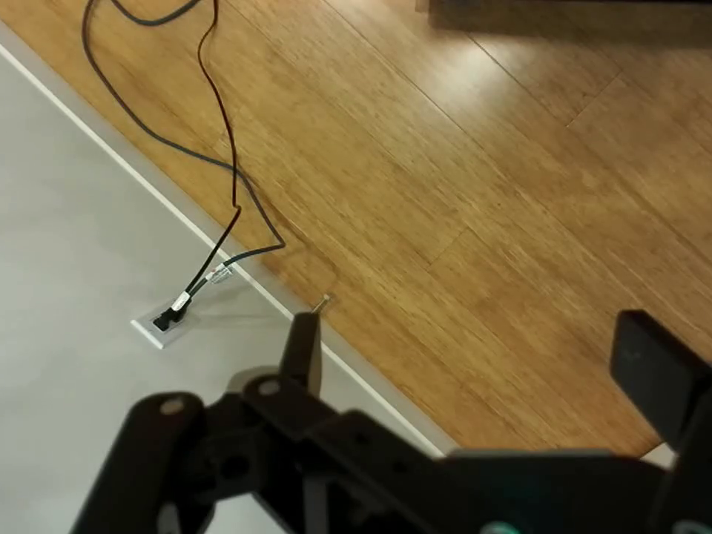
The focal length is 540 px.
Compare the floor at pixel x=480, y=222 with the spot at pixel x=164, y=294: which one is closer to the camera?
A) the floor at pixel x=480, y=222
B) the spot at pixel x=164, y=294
B

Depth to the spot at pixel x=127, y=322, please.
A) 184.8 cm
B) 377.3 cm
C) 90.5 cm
C

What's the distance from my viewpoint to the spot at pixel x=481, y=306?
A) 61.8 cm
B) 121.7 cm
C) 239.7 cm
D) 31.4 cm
B

